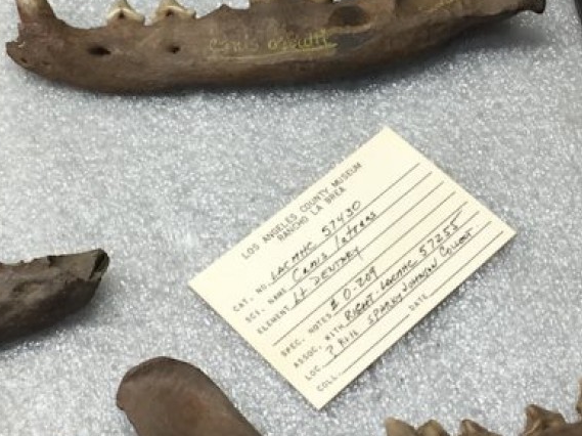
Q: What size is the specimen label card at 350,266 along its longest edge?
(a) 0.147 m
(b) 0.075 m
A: (b)
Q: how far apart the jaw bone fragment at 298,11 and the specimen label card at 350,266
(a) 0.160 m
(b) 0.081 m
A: (b)
